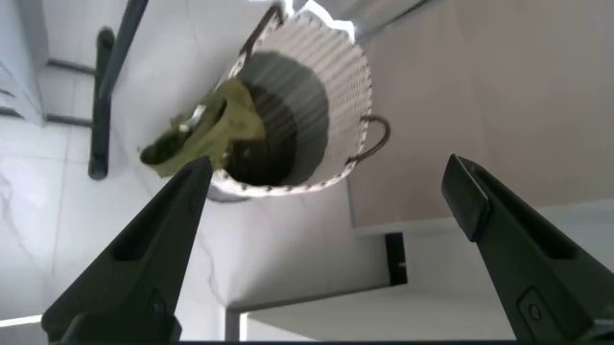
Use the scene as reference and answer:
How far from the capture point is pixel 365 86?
0.800 m

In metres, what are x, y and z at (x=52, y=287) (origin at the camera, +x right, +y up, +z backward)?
(-0.559, -0.253, -0.676)

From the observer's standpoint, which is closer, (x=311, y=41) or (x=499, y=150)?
(x=311, y=41)

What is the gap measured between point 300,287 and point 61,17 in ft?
3.435

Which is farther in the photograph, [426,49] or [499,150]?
[426,49]

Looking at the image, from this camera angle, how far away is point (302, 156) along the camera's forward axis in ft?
3.007

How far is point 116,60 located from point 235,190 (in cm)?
35.6

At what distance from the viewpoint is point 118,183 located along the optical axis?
79.6cm

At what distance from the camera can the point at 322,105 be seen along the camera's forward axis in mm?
910

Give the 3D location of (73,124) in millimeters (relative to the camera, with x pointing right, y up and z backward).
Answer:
(-570, 122, -754)

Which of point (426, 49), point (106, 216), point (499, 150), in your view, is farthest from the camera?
point (426, 49)

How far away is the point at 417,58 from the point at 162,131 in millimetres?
910

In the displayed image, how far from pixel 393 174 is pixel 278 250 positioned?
1.671ft

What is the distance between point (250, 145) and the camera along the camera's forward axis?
40.58 inches

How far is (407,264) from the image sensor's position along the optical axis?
1314mm

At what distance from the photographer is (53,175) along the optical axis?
71.7 centimetres

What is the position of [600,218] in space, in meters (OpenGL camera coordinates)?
(0.808, -0.124, -0.839)

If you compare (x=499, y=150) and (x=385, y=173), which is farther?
(x=385, y=173)

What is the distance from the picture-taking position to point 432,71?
1.091m

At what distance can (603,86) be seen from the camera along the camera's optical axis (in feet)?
2.538

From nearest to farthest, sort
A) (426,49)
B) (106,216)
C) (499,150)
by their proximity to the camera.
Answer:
(106,216) → (499,150) → (426,49)

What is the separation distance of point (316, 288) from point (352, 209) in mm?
357

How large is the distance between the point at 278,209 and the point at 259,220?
8.7 cm
